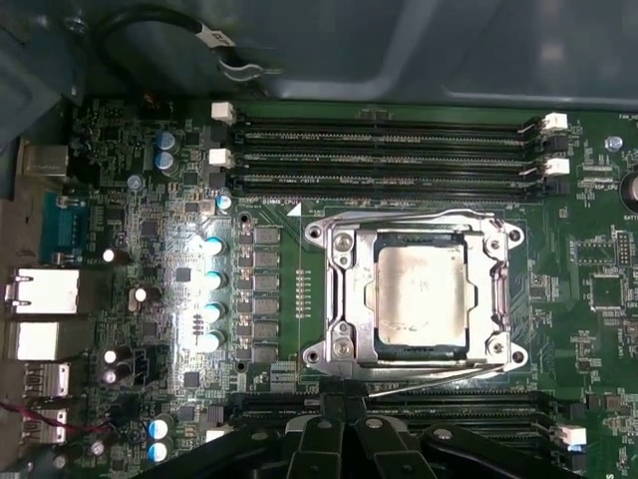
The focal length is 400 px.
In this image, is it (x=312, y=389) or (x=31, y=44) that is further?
(x=312, y=389)

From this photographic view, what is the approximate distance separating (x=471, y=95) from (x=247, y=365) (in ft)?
0.54

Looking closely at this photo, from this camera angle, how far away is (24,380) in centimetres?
15.8

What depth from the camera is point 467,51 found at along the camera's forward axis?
0.15 meters

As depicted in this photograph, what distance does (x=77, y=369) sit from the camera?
16.6 centimetres

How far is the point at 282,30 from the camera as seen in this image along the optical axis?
0.479 feet

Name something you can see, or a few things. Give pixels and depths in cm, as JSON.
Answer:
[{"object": "retention lever", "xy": [429, 383], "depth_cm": 17.9}, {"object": "cpu", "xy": [419, 295], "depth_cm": 17.6}, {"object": "motherboard", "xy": [151, 200], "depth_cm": 18.3}]

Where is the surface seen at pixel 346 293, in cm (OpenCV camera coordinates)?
(1.3, 2.2, 17.8)

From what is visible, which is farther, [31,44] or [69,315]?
[69,315]

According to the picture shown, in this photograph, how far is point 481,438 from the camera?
0.330 feet

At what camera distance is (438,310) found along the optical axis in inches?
6.94

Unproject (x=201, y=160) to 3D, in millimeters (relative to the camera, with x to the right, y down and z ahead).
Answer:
(-54, -40, 186)

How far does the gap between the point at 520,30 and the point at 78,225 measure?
196mm

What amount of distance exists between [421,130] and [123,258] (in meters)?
0.15

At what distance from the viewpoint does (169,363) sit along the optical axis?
0.18m

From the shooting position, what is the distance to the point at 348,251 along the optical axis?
0.588 feet

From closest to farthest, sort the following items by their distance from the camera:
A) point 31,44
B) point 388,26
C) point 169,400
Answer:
point 31,44
point 388,26
point 169,400

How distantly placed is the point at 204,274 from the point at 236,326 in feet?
0.09
